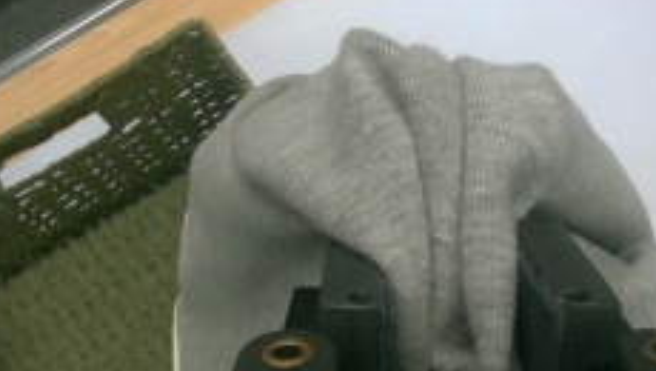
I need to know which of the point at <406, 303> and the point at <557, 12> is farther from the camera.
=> the point at <557, 12>
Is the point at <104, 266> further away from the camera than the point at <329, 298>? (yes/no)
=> yes
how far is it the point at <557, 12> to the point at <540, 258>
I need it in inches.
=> 18.0 inches
